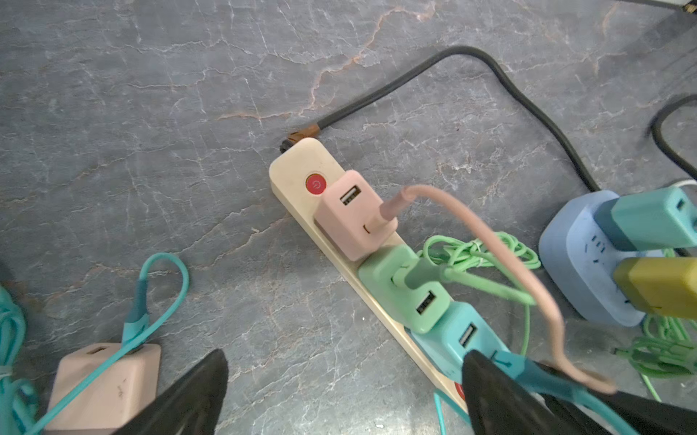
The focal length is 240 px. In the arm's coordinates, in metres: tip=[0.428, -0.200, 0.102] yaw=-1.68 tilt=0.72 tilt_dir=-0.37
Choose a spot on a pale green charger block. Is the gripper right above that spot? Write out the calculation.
Pale green charger block: pixel (417, 307)
Spot straight below the gripper: (318, 320)
Gap right in the image ≈ 0.041 m
Gap up in the image ≈ 0.016 m
Image right, in the arm's axes = (cos(yaw), sin(yaw)) = (cos(-1.68), sin(-1.68)) = (-0.109, -0.994)
Image up, in the arm's axes = (-sin(yaw), cos(yaw)) = (0.994, -0.109)
Move = gap right · image right + gap up · image up = 0.041 · (-0.109, -0.994) + 0.016 · (0.994, -0.109) = (0.011, -0.042) m
Goal = tip + move = (0.428, -0.200) + (0.011, -0.042) = (0.439, -0.242) m
Distance to move = √(0.011² + (-0.042)²) = 0.043 m
Lined up (within 0.02 m)? 0.043 ≥ 0.02, so no
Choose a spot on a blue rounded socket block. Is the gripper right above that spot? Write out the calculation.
Blue rounded socket block: pixel (579, 256)
Spot straight below the gripper: (318, 320)
Gap right in the image ≈ 0.221 m
Gap up in the image ≈ 0.046 m
Image right, in the arm's axes = (cos(yaw), sin(yaw)) = (cos(-1.68), sin(-1.68)) = (-0.109, -0.994)
Image up, in the arm's axes = (-sin(yaw), cos(yaw)) = (0.994, -0.109)
Move = gap right · image right + gap up · image up = 0.221 · (-0.109, -0.994) + 0.046 · (0.994, -0.109) = (0.022, -0.225) m
Goal = tip + move = (0.428, -0.200) + (0.022, -0.225) = (0.450, -0.425) m
Distance to move = √(0.022² + (-0.225)²) = 0.226 m
Lined up (within 0.02 m)? 0.226 ≥ 0.02, so no
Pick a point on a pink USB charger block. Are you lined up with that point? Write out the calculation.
Pink USB charger block: pixel (349, 201)
Spot straight below the gripper: (318, 320)
Gap right in the image ≈ 0.006 m
Gap up in the image ≈ 0.065 m
Image right, in the arm's axes = (cos(yaw), sin(yaw)) = (cos(-1.68), sin(-1.68)) = (-0.109, -0.994)
Image up, in the arm's axes = (-sin(yaw), cos(yaw)) = (0.994, -0.109)
Move = gap right · image right + gap up · image up = 0.006 · (-0.109, -0.994) + 0.065 · (0.994, -0.109) = (0.064, -0.013) m
Goal = tip + move = (0.428, -0.200) + (0.064, -0.013) = (0.492, -0.213) m
Distance to move = √(0.064² + (-0.013)²) = 0.065 m
Lined up (within 0.02 m)? 0.065 ≥ 0.02, so no
